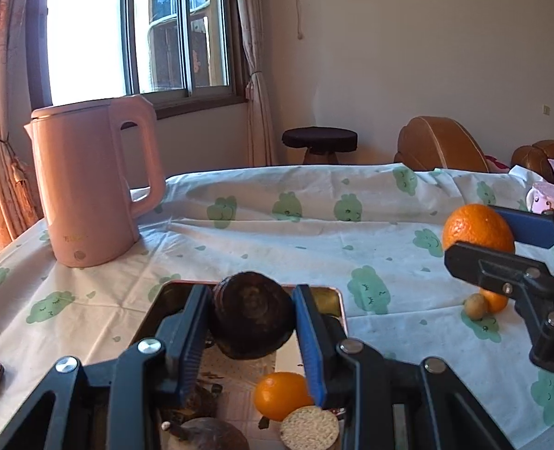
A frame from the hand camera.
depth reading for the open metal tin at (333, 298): 22 centimeters
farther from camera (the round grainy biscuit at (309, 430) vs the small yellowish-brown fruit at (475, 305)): The small yellowish-brown fruit
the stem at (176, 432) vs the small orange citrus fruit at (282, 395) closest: The stem
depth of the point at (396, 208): 42 centimeters
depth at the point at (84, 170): 28 centimeters
